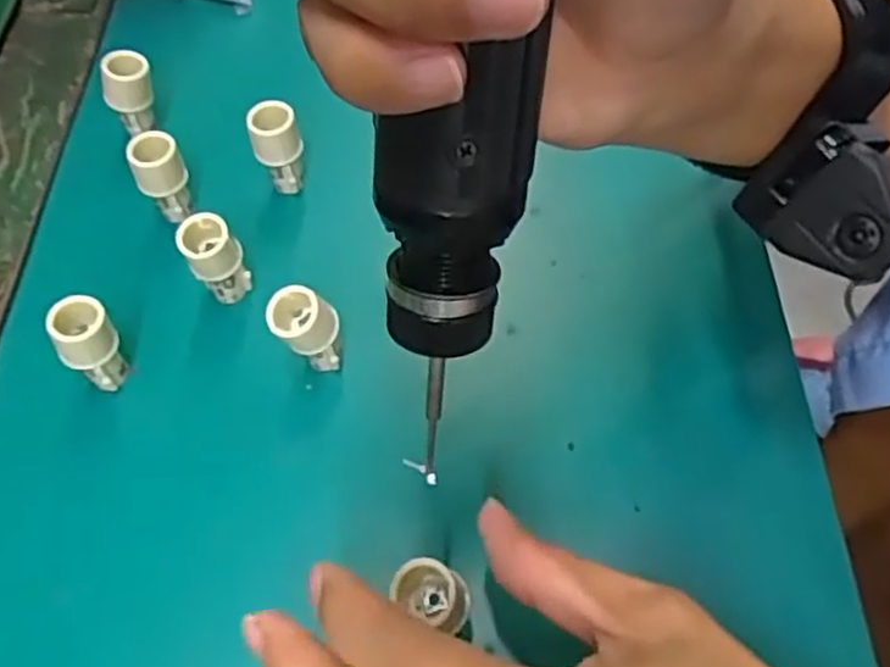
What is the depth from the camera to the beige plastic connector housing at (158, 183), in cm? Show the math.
Edges: (143, 132), (179, 224)
Real span across the view: about 4.1 cm
Span in pixels = sqrt((179 - 143)^2 + (224 - 132)^2) = 99 px
Focal length: about 830 px
Distance from the camera = focal length * real span / span in pixels = 830 * 4.1 / 99 = 34.4 cm
